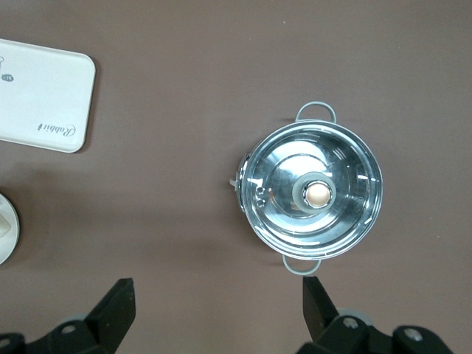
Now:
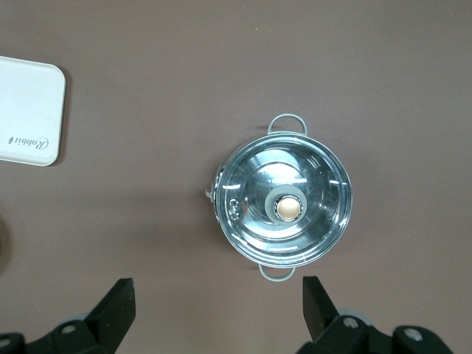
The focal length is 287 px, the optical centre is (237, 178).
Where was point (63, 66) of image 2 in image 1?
[94, 56]
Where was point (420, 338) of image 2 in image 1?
on the gripper
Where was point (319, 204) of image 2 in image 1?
[346, 195]
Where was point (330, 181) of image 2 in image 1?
[357, 176]
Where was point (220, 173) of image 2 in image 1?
[246, 161]
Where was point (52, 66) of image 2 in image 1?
[84, 55]
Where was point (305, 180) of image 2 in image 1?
[331, 174]
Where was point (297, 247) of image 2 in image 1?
[323, 240]
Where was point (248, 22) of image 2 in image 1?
[277, 15]
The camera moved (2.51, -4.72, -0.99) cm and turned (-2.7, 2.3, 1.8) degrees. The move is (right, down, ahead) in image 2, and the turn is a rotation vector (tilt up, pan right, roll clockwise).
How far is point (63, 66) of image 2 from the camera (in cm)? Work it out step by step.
Same point in image 1: (94, 56)
Lens distortion: small
Corrected for the turn = (94, 56) rotated by (2.7, -2.3, -1.8) degrees = (72, 42)
Parallax in y = 42 − 66 = -24 px
Pixels from centre = 42 − 178 = -136 px
Depth = (focal length × move down − pixels from centre × move ahead) ÷ parallax = (287 × (-4.72) − (-136) × (-0.99)) ÷ (-24) = (-1354.64 − 134.64) ÷ (-24) = -1489.28 ÷ (-24) = 62.1 cm
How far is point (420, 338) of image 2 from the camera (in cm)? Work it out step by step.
Same point in image 1: it moves with the camera, so can't triangulate
Depth ≈ 9.2 cm
